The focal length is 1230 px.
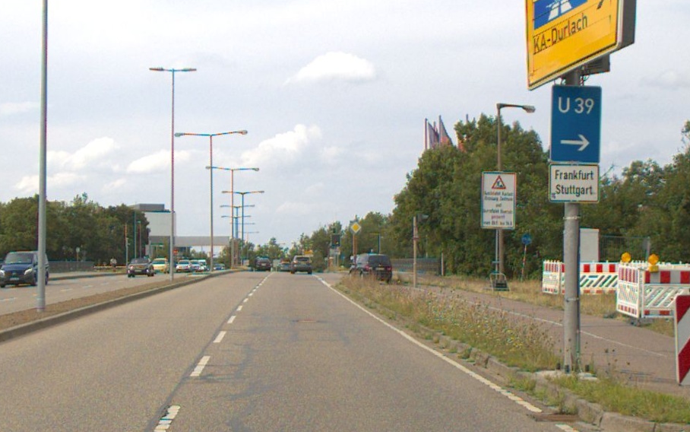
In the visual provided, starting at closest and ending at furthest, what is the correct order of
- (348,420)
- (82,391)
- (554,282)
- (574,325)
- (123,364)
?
1. (348,420)
2. (82,391)
3. (123,364)
4. (574,325)
5. (554,282)

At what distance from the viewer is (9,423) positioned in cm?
1052

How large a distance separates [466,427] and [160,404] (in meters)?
3.15

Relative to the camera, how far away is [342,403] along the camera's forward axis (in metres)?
12.3

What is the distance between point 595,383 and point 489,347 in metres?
5.59

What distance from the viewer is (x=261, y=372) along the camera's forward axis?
15396 millimetres

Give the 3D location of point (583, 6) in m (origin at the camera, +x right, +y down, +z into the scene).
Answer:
(2.76, -2.32, 14.53)

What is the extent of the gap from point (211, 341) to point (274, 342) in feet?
3.66

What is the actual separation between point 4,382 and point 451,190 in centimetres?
6276

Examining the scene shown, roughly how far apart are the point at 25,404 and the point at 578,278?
2852 cm

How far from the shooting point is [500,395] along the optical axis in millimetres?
13385

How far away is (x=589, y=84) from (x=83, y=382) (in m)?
6.86

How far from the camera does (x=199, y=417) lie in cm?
1108

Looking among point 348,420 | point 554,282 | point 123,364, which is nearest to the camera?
point 348,420

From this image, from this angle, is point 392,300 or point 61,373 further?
point 392,300

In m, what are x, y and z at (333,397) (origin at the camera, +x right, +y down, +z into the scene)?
(-0.12, 1.82, 12.87)

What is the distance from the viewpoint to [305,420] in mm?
11029

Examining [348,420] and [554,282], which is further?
[554,282]

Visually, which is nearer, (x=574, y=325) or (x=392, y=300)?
(x=574, y=325)

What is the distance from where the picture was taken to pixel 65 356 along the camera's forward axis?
683 inches

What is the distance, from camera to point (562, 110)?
14887mm

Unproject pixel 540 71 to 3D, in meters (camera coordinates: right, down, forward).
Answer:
(2.42, -1.70, 15.40)

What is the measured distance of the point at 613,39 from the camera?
45.2 feet
